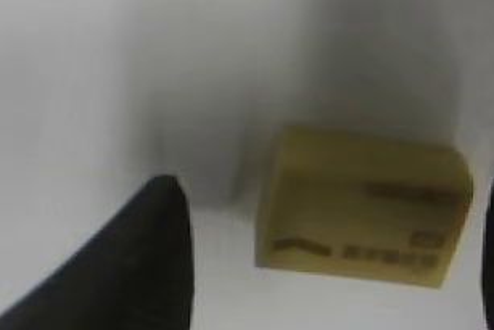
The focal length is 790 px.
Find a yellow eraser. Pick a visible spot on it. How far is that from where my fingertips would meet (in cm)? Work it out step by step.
Where the fingertips would meet: pixel (344, 236), depth ≈ 12.1 cm
Yellow eraser: pixel (356, 205), depth ≈ 12.1 cm
Forward = object depth - fingertip depth = 12.1 - 12.1 = 0.0 cm
Right of the fingertips ≈ 0.2 cm
Down from the fingertips ≈ -0.5 cm
Straight-line distance = sqrt(forward^2 + right^2 + down^2) = sqrt(0.0^2 + 0.2^2 + (-0.5)^2) = 0.5 cm
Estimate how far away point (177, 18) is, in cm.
11.2
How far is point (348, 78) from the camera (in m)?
0.120
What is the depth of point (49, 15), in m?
0.109
